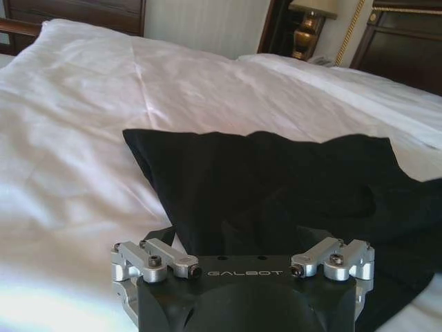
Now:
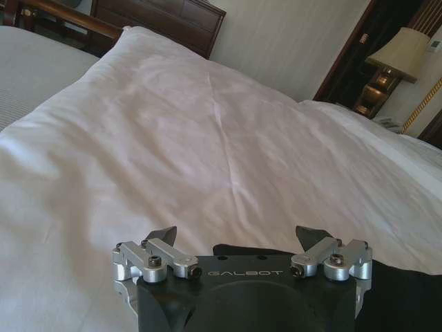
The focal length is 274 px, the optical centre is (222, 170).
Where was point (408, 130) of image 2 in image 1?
[341, 63]
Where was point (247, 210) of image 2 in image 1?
[159, 121]
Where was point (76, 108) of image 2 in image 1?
[4, 81]
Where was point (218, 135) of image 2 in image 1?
[137, 83]
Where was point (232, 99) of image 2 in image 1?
[155, 61]
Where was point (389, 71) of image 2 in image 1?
[312, 13]
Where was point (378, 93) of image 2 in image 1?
[308, 35]
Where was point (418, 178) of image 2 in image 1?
[334, 93]
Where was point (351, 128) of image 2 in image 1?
[280, 68]
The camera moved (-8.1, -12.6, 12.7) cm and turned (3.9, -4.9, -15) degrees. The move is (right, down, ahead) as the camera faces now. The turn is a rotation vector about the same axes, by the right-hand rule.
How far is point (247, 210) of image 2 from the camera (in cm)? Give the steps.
Match in image 1: (159, 121)
Lens distortion: small
Corrected for the turn = (159, 121) rotated by (-3.9, 4.9, 15) degrees = (196, 129)
Parallax in y = 129 - 210 = -81 px
Pixels from centre = 129 - 170 = -41 px
Depth = (focal length * move down - pixels from centre * move ahead) / parallax = (274 * (-12.6) - (-41) * 12.7) / (-81) = (-3452.4 - (-520.7)) / (-81) = -2931.7 / (-81) = 36.2 cm
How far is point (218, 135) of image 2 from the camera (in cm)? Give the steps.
Match in image 1: (137, 83)
Lens distortion: small
Corrected for the turn = (137, 83) rotated by (-3.9, 4.9, 15) degrees = (185, 89)
Parallax in y = 89 - 135 = -46 px
Pixels from centre = 89 - 170 = -81 px
Depth = (focal length * move down - pixels from centre * move ahead) / parallax = (274 * (-12.6) - (-81) * 12.7) / (-46) = (-3452.4 - (-1028.7)) / (-46) = -2423.7 / (-46) = 52.7 cm
